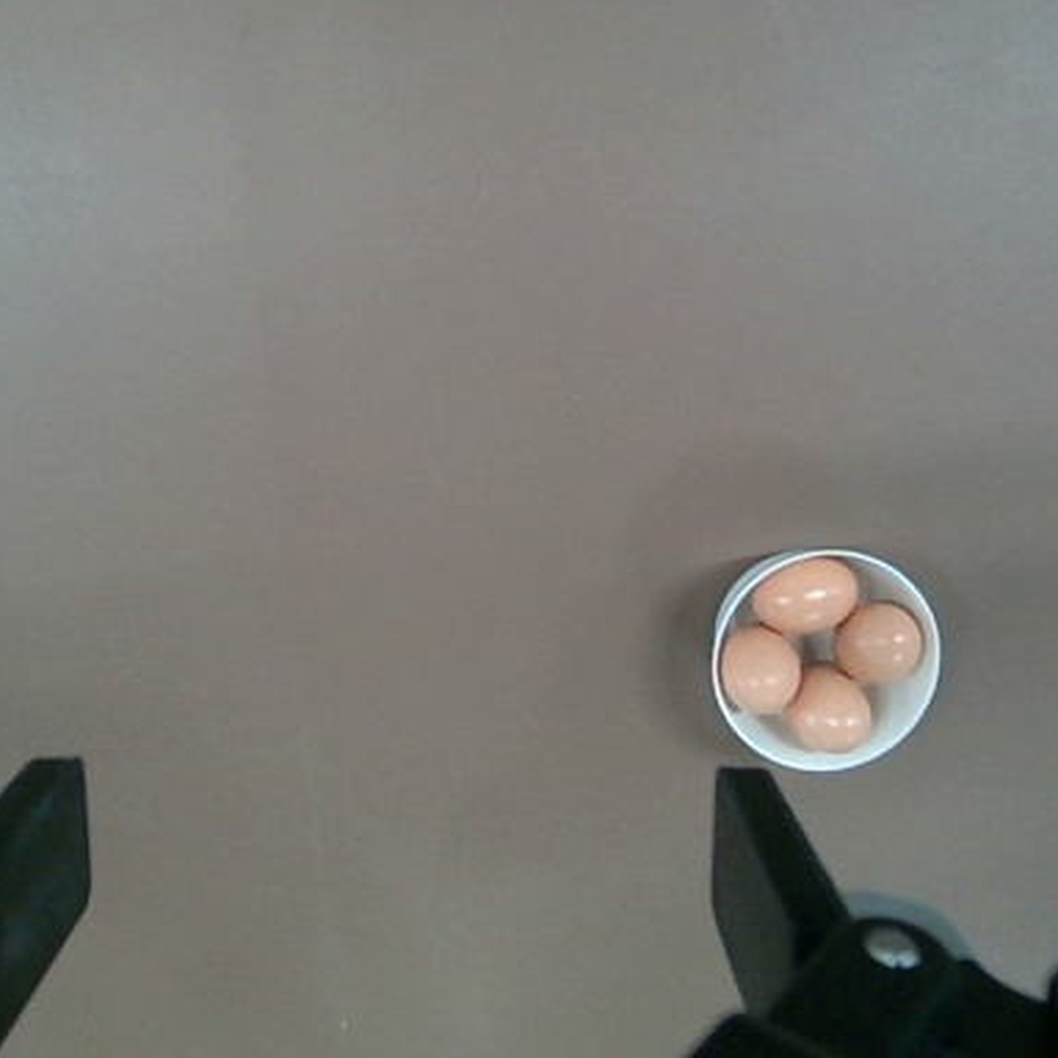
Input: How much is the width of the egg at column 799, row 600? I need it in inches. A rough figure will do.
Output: Looks like 2 in.
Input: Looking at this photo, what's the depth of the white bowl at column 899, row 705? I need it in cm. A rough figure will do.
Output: It's 56 cm away.
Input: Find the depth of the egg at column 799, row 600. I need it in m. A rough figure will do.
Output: 0.54 m, roughly.
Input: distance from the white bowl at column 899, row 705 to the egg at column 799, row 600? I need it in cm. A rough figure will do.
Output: 8 cm or so.
